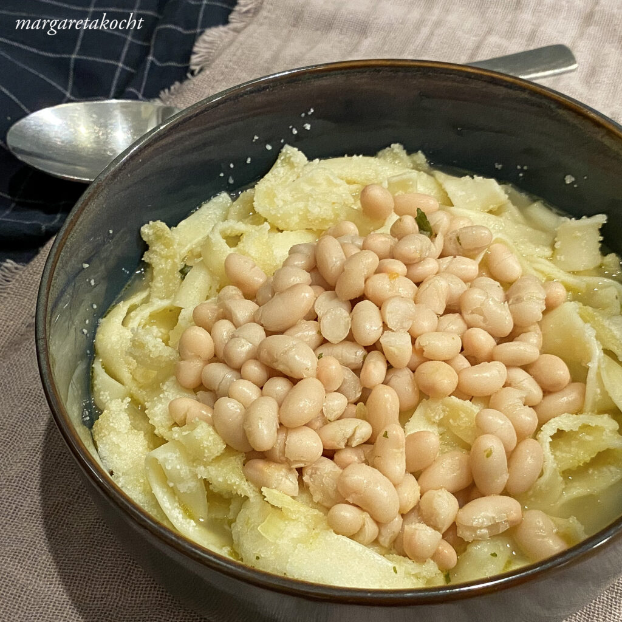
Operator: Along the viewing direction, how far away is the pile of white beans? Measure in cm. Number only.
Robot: 27.0
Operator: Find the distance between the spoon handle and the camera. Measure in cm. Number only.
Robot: 35.9
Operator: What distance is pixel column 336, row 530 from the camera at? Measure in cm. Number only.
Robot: 25.4
